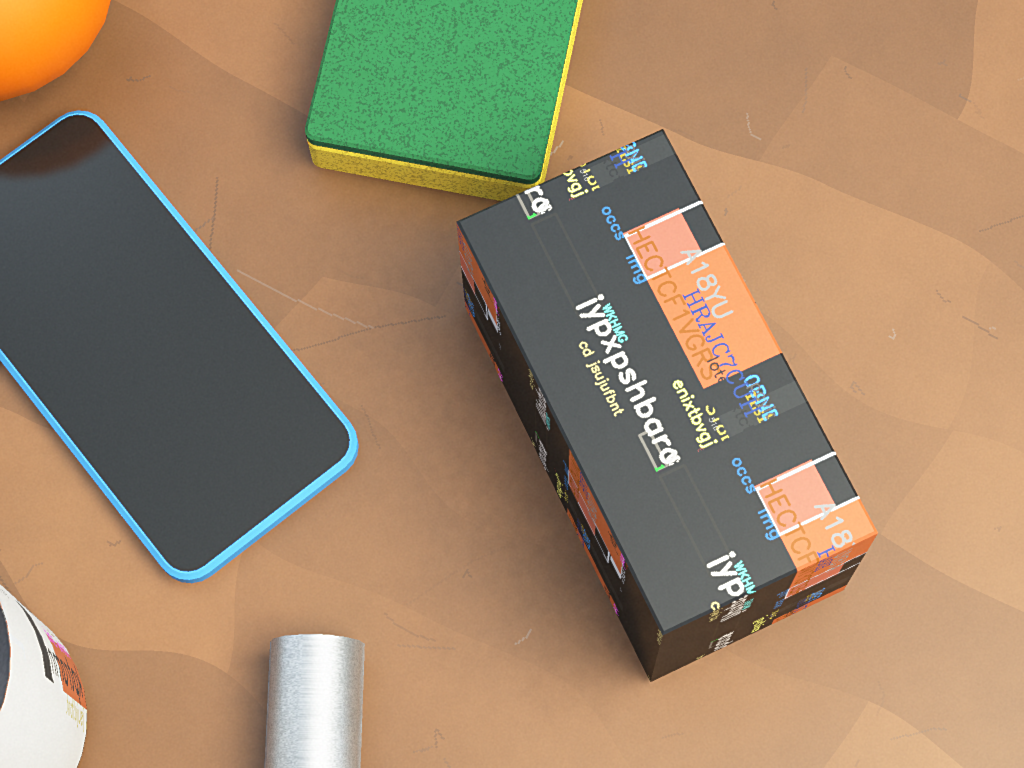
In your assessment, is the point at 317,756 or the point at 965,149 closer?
the point at 317,756

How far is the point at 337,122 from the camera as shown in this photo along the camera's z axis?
0.707m

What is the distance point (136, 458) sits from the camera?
69.7 centimetres

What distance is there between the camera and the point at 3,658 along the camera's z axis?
0.580 meters

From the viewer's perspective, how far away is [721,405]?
62.8 centimetres

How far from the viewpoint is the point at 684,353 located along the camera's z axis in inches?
24.88

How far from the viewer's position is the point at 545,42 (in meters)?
0.714

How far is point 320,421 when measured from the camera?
27.52 inches

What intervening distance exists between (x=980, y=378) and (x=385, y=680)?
7.81 inches

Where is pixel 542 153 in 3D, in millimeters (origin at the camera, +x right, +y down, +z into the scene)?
(9, -68, 704)

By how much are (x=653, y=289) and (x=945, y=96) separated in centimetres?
15.1

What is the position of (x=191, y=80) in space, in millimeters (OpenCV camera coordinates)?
(-100, -95, 739)

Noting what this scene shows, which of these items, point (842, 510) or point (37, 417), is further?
point (37, 417)

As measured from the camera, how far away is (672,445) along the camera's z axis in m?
0.625

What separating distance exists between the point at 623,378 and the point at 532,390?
1.16 inches

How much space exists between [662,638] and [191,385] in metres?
0.173
